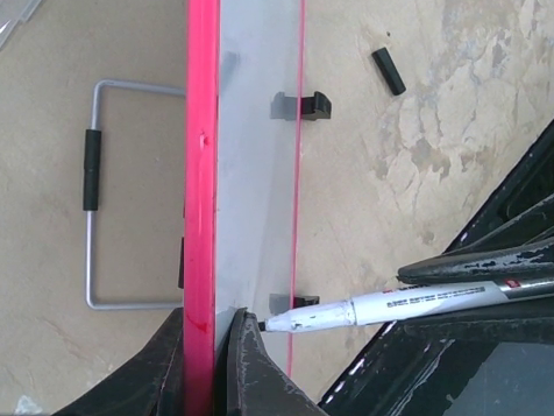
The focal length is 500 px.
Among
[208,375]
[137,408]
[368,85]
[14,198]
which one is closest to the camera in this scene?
[137,408]

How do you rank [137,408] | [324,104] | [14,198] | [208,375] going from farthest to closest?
[324,104] > [14,198] > [208,375] > [137,408]

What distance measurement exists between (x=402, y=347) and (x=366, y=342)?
0.037 meters

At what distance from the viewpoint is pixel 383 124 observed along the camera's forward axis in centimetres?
43.3

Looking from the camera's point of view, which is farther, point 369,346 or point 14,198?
point 369,346

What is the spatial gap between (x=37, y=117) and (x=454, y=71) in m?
0.352

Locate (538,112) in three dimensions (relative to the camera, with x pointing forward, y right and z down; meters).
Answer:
(0.517, 0.256, -0.093)

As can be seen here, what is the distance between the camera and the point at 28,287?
1.014 feet

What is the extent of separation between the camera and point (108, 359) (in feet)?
1.094

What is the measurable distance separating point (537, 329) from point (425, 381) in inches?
13.58

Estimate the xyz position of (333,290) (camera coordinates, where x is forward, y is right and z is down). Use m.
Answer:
(0.418, 0.046, 0.069)

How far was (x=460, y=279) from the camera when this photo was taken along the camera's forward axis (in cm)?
15.6

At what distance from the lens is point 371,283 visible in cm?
43.5

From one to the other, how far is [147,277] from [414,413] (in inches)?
10.99

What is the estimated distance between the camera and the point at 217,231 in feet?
0.343

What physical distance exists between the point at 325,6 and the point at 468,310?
312 mm

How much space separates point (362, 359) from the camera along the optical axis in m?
0.433

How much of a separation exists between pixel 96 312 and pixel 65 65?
0.163 m

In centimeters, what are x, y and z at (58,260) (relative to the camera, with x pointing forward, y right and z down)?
(31.7, -14.4, 3.4)

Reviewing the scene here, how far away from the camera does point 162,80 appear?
13.59 inches

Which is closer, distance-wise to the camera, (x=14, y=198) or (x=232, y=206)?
(x=232, y=206)

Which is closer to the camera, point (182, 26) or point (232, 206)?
point (232, 206)

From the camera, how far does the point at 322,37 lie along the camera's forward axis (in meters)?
0.402
